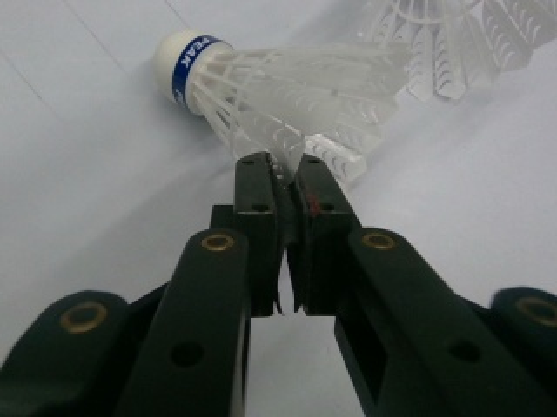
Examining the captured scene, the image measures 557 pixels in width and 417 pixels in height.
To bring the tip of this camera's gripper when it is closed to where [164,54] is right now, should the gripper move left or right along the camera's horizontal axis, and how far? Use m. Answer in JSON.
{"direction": "left", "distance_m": 0.036}

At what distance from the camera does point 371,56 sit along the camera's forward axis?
0.378ft

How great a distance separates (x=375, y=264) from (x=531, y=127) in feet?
0.450

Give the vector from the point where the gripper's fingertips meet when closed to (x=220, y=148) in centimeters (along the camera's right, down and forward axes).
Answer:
(-2.1, -1.8, 3.2)

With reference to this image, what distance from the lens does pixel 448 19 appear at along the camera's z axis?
0.157 m

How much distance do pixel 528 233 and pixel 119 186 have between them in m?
0.160

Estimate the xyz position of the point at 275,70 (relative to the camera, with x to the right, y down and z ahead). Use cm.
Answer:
(-0.1, -4.1, 11.2)

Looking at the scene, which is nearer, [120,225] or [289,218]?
[289,218]

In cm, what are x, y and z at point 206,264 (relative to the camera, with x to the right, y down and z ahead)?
(-1.3, 1.1, 7.0)

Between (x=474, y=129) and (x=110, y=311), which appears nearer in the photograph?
(x=110, y=311)

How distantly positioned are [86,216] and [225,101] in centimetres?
6.3

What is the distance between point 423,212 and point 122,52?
0.131 m

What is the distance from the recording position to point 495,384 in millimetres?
49

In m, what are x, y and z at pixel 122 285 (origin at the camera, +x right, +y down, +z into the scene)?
(-0.053, 0.026, 0.125)

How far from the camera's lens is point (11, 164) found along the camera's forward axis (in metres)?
0.126

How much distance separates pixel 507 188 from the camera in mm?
158

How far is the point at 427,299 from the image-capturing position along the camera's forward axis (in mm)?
63

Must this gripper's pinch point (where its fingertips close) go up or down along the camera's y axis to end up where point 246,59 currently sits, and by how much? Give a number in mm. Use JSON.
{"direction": "up", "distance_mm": 40}

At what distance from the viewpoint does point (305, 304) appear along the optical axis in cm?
9.1

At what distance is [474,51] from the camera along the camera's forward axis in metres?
0.153

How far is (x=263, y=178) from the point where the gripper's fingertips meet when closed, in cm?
0.9

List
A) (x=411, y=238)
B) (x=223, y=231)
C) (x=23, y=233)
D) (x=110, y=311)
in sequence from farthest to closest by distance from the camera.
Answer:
(x=411, y=238) > (x=23, y=233) > (x=223, y=231) > (x=110, y=311)

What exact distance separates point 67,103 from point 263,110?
0.076 metres

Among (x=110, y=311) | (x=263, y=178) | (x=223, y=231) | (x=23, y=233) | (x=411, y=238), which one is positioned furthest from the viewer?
(x=411, y=238)

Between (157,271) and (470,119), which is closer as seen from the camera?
(157,271)

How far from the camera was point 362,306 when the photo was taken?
0.072 meters

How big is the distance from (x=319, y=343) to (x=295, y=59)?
0.311 feet
